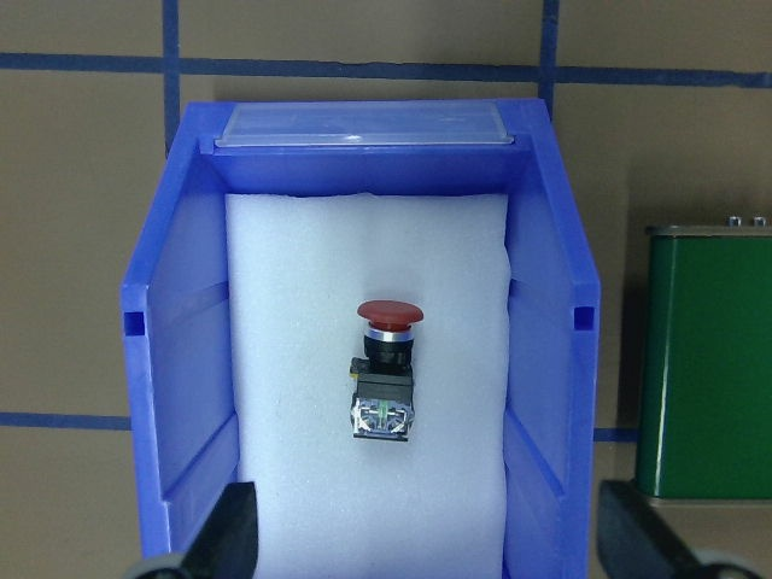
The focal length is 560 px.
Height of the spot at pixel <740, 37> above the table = 0.0 inches
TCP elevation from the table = 8.6 inches
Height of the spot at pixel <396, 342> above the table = 2.4 inches
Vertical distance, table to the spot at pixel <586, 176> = 0.0 inches
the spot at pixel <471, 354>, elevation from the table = 1.2 inches
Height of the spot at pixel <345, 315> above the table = 1.2 inches
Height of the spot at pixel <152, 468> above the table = 5.3 inches
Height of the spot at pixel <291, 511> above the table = 1.3 inches
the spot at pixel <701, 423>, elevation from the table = 2.7 inches
